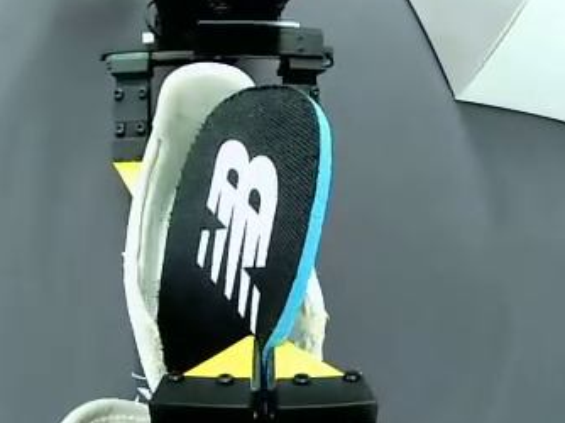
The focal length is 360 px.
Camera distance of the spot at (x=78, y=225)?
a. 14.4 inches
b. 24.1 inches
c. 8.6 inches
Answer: c. 8.6 inches
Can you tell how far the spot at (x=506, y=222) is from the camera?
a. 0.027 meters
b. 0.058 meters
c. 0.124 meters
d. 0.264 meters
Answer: d. 0.264 meters
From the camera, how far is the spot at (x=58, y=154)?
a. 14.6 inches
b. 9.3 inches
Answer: b. 9.3 inches
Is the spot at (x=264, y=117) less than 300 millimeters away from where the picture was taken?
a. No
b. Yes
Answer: b. Yes
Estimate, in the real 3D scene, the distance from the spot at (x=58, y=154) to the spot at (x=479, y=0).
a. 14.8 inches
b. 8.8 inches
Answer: a. 14.8 inches
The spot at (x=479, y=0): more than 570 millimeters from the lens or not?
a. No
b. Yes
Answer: a. No
